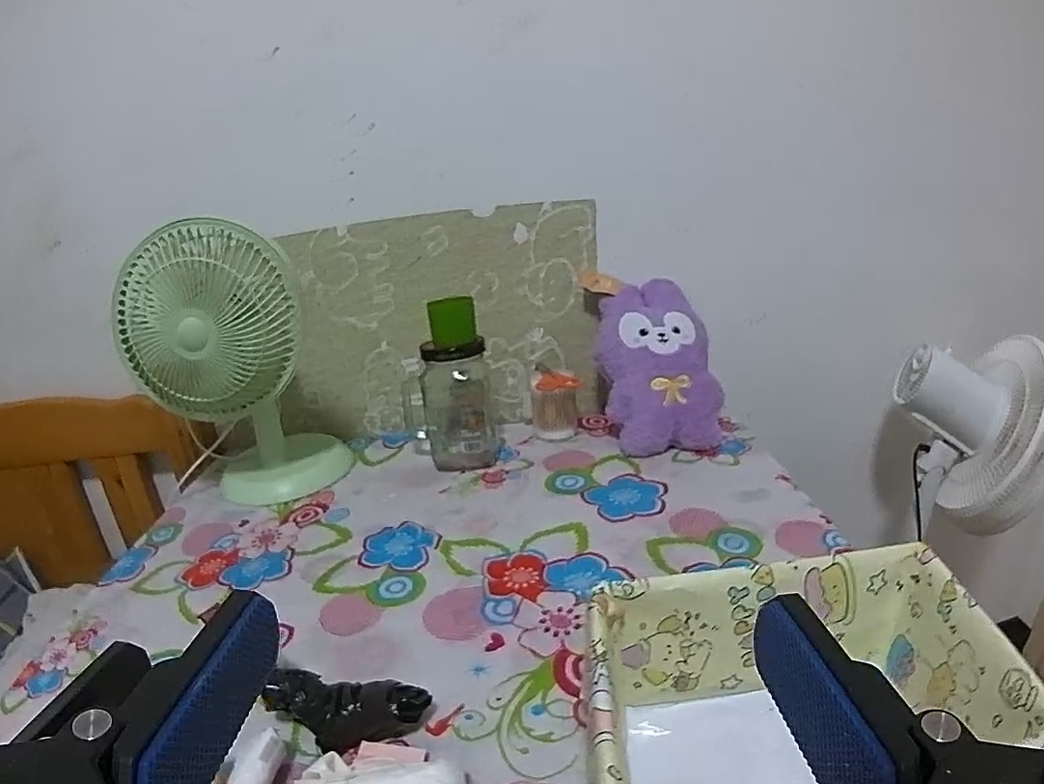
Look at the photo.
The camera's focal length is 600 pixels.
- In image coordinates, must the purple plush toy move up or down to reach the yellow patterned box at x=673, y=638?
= down
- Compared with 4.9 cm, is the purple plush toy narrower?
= No
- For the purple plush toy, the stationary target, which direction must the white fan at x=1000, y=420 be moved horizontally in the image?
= left
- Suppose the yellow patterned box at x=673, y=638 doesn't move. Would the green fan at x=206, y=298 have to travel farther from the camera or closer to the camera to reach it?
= closer
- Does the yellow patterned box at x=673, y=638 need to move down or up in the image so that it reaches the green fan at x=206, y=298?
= up
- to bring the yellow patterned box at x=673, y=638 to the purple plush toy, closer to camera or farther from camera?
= farther
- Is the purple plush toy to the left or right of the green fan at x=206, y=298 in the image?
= right
